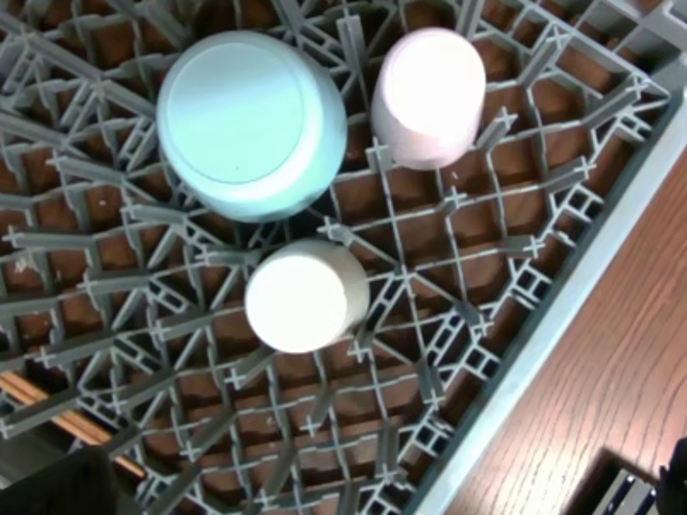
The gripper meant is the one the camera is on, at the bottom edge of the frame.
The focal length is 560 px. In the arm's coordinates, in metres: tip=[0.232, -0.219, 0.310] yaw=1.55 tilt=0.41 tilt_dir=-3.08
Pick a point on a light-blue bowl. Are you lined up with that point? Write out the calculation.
Light-blue bowl: pixel (250, 105)
Going straight down, the gripper lands at: (396, 326)
Offset right in the image ≈ -0.085 m
Offset up in the image ≈ 0.134 m
Image right, in the arm's axes = (cos(yaw), sin(yaw)) = (cos(1.55), sin(1.55)) = (0.021, 1.000)
Image up, in the arm's axes = (-sin(yaw), cos(yaw)) = (-1.000, 0.021)
Move = offset right × image right + offset up × image up = -0.085 × (0.021, 1.000) + 0.134 × (-1.000, 0.021) = (-0.136, -0.082) m
Goal = tip + move = (0.232, -0.219) + (-0.136, -0.082) = (0.096, -0.301) m
Distance to move = √((-0.136)² + (-0.082)²) = 0.159 m
Lined up (within 0.02 m)? 0.159 ≥ 0.02, so no
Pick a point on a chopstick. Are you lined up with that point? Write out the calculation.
Chopstick: pixel (26, 392)
Going straight down, the gripper lands at: (396, 326)
Offset right in the image ≈ -0.277 m
Offset up in the image ≈ -0.054 m
Image right, in the arm's axes = (cos(yaw), sin(yaw)) = (cos(1.55), sin(1.55)) = (0.021, 1.000)
Image up, in the arm's axes = (-sin(yaw), cos(yaw)) = (-1.000, 0.021)
Move = offset right × image right + offset up × image up = -0.277 × (0.021, 1.000) + (-0.054) × (-1.000, 0.021) = (0.048, -0.278) m
Goal = tip + move = (0.232, -0.219) + (0.048, -0.278) = (0.280, -0.497) m
Distance to move = √(0.048² + (-0.278)²) = 0.282 m
Lined up (within 0.02 m)? 0.282 ≥ 0.02, so no
